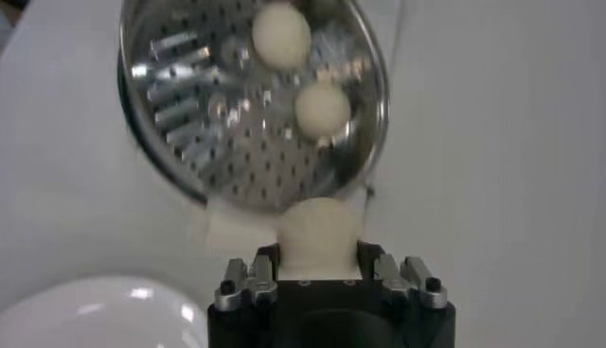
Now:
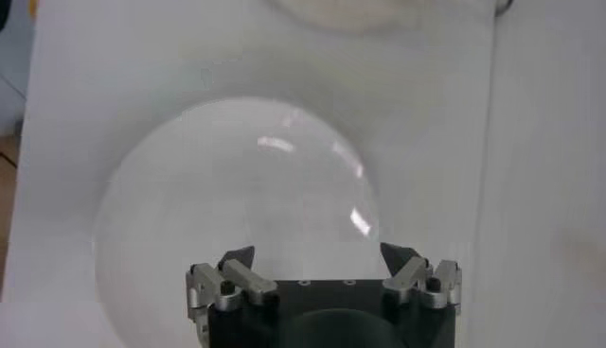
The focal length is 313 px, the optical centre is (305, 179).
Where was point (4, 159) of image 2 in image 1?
out of view
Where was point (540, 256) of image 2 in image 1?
out of view
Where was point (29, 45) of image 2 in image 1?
out of view
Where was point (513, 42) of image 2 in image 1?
[373, 223]
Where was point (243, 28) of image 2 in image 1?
[131, 207]
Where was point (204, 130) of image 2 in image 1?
[66, 302]
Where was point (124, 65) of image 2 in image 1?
[2, 239]
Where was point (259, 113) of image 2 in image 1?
[125, 286]
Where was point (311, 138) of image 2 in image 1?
[172, 307]
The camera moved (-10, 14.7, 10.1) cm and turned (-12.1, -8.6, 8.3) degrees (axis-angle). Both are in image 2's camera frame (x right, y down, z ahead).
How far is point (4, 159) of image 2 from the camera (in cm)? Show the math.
Match in image 1: out of view, so can't triangulate
Depth ≈ 75.8 cm
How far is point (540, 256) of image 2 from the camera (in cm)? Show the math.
Match in image 1: out of view, so can't triangulate
Depth ≈ 41.7 cm
